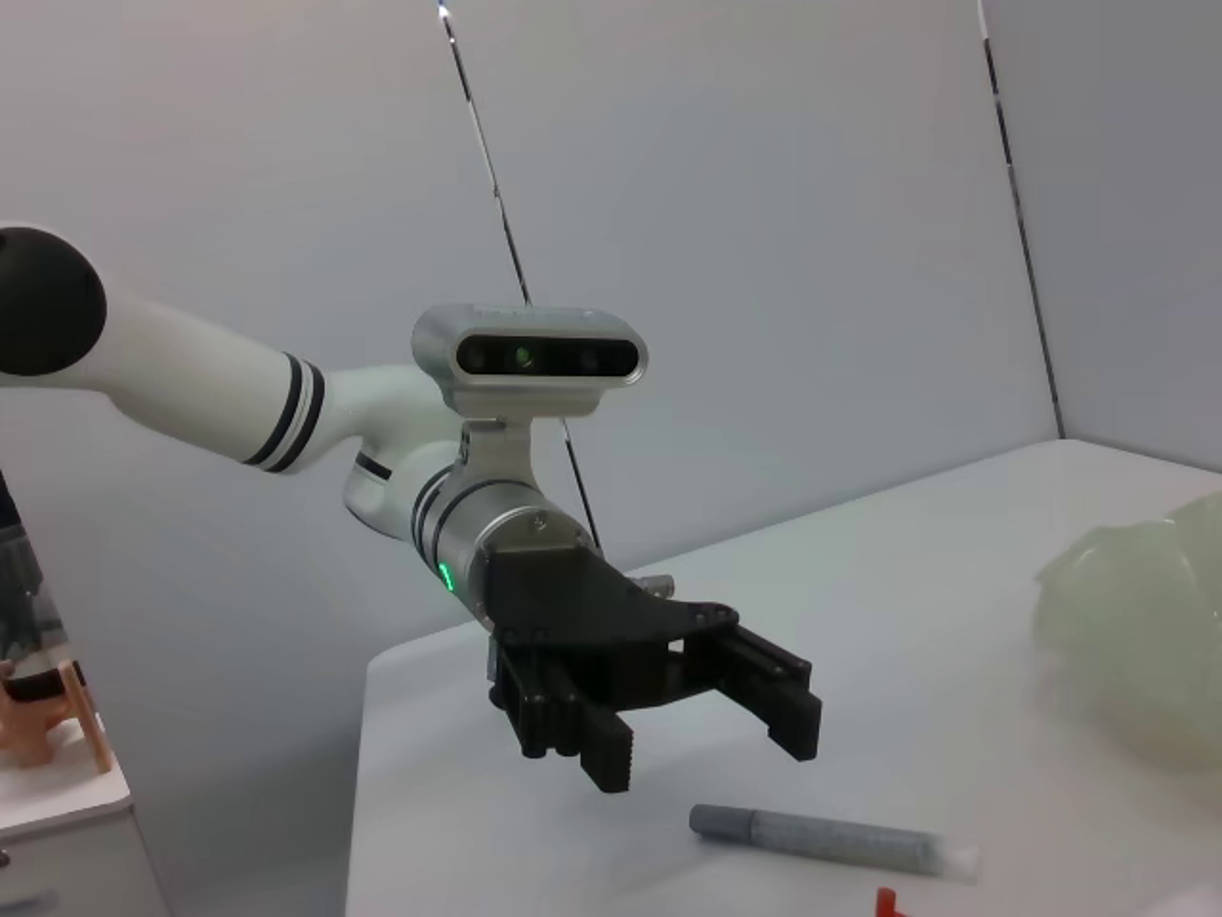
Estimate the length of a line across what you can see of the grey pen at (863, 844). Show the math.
Actual span ≈ 12.5 cm
Opposite edges: (689, 818), (978, 862)
Apparent span = √((978 - 689)² + (862 - 818)²) = 292 px
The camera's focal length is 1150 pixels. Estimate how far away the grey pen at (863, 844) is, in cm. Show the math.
Distance = focal length × actual span / apparent span = 1150 × 12.5 / 292 = 49.2 cm
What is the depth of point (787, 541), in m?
0.89
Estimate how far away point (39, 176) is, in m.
0.81
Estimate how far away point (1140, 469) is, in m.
0.84
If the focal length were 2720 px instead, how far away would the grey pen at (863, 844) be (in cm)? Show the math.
Distance = focal length × actual span / apparent span = 2720 × 12.5 / 292 = 116.4 cm
